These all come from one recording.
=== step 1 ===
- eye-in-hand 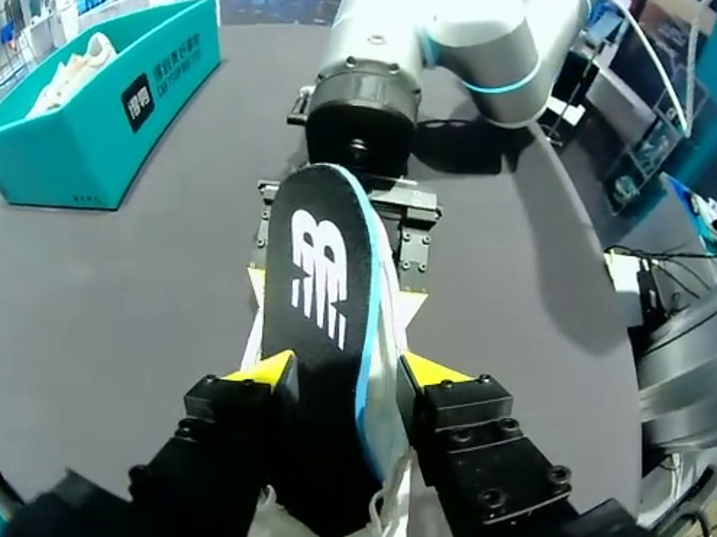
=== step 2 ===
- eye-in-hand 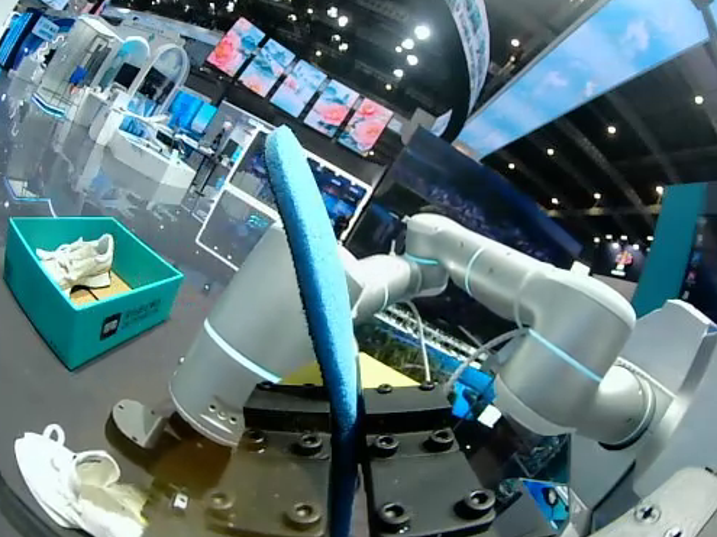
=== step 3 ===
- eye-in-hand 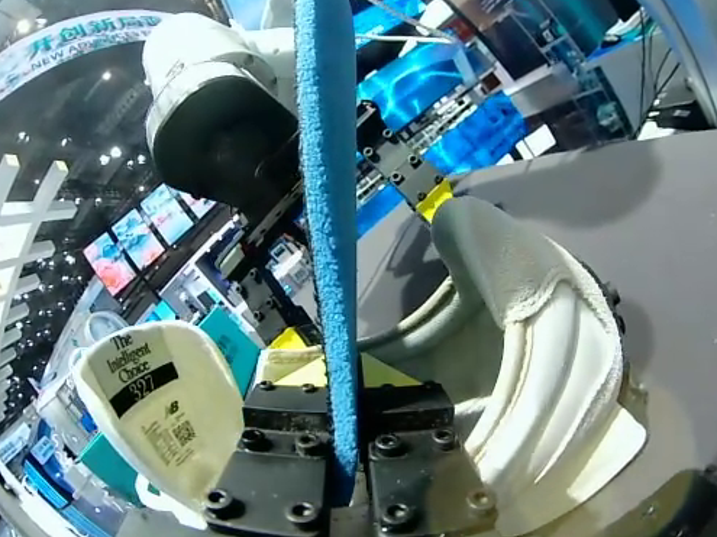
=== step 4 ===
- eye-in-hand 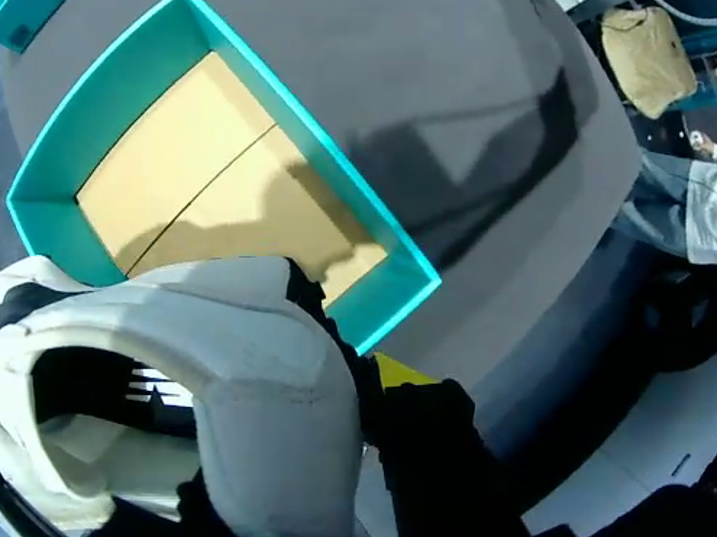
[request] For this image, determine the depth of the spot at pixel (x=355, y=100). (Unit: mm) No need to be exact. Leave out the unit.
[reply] 338
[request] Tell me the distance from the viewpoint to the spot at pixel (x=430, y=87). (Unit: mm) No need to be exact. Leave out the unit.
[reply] 349
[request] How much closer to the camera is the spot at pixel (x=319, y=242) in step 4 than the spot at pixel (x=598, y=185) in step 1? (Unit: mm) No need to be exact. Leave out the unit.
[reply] 1309
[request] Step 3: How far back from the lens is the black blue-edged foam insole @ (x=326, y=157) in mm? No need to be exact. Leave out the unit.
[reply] 56
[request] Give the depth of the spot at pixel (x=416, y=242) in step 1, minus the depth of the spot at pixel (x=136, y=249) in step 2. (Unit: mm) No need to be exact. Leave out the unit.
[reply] -444
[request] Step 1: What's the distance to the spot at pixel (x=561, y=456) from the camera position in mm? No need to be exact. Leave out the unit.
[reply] 194
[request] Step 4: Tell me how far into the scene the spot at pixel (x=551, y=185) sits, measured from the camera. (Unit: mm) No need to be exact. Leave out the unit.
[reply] 413
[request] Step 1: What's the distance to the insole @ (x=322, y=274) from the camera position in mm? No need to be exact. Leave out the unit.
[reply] 119
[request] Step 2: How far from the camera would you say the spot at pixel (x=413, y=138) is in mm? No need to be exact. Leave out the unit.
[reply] 2107
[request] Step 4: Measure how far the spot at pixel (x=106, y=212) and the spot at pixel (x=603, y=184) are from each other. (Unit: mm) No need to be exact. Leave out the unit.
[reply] 824
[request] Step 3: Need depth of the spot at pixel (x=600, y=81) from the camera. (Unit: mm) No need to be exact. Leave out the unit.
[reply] 1217
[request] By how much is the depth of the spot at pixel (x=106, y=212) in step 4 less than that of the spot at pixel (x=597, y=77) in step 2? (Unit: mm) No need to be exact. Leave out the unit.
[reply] 2344
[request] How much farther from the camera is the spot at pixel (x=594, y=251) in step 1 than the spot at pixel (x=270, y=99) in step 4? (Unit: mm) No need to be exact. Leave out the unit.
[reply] 81
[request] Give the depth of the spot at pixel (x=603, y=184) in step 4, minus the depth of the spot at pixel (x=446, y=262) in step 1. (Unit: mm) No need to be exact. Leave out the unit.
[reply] 155
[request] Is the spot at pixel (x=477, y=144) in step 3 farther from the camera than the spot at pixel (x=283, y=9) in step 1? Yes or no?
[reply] No.
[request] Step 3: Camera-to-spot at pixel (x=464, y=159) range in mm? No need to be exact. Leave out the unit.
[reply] 2246
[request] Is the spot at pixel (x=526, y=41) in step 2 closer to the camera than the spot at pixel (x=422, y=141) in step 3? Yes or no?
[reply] No.
